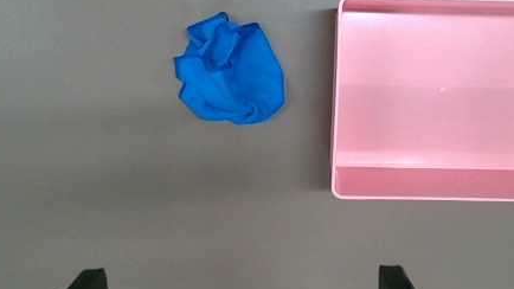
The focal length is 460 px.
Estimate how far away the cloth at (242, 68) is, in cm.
62.1
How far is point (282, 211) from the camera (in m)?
0.666
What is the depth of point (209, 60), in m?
0.610
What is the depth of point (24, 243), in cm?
68.1
